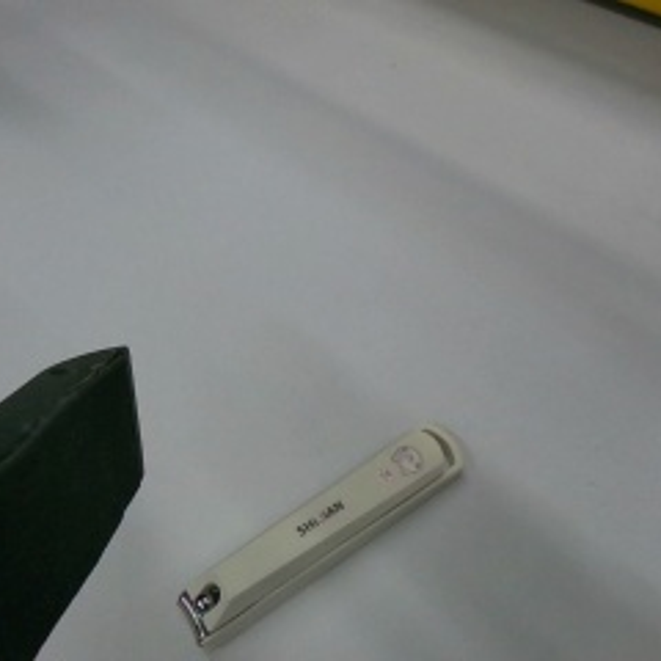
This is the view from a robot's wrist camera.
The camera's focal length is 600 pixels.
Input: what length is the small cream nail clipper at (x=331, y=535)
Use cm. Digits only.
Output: 7
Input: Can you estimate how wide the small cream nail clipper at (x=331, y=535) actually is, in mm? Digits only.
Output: 14
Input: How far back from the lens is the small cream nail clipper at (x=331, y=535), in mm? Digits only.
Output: 130
